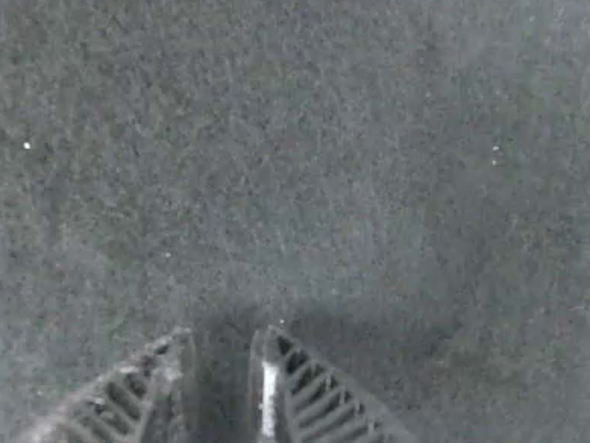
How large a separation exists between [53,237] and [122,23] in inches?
1.81

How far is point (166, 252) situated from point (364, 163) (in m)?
0.048

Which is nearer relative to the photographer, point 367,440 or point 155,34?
point 367,440

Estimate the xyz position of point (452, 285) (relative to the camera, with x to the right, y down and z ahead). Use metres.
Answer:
(0.035, 0.014, 0.156)

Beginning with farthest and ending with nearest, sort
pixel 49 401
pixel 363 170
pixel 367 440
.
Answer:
pixel 363 170 → pixel 49 401 → pixel 367 440

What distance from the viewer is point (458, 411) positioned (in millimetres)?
154

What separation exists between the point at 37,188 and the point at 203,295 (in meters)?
0.039

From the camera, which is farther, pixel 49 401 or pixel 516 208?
pixel 516 208

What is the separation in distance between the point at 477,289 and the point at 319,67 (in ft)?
0.198

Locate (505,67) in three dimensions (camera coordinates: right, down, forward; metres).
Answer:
(0.048, -0.035, 0.165)

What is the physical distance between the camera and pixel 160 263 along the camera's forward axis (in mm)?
138

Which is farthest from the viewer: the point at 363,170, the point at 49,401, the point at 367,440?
the point at 363,170

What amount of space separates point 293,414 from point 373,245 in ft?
0.193

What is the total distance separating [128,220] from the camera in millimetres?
137

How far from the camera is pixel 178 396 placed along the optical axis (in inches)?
4.62

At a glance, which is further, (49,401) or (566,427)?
(566,427)

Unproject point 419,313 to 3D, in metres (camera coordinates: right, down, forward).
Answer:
(0.027, 0.020, 0.153)

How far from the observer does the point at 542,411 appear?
159mm

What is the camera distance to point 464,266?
0.157m

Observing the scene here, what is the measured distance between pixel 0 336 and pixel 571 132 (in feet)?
0.440

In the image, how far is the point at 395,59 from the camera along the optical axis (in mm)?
157

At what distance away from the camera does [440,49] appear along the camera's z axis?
161 millimetres

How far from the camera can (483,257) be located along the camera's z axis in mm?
159
